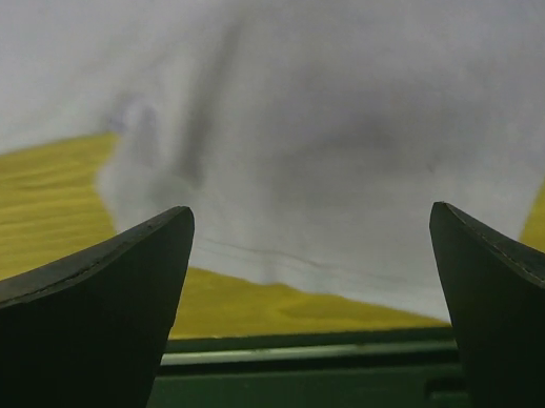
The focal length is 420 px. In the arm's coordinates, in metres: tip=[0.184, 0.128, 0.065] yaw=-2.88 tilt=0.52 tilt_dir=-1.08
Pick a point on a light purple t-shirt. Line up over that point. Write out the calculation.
Light purple t-shirt: pixel (356, 96)
Spot straight below the gripper: (326, 169)
Gap right in the picture: about 0.013 m
Gap up in the picture: about 0.035 m
Picture right, in the arm's axes = (cos(yaw), sin(yaw)) = (cos(-2.88), sin(-2.88)) = (-0.966, -0.259)
Picture up, in the arm's axes = (-sin(yaw), cos(yaw)) = (0.259, -0.966)
Move = gap right * picture right + gap up * picture up = 0.013 * (-0.966, -0.259) + 0.035 * (0.259, -0.966) = (-0.003, -0.037) m
Target = tip + move = (0.184, 0.128) + (-0.003, -0.037) = (0.181, 0.091) m
Distance to move = sqrt((-0.003)^2 + (-0.037)^2) = 0.037 m
Lined up to begin with (within 0.02 m)? 0.037 >= 0.02, so no
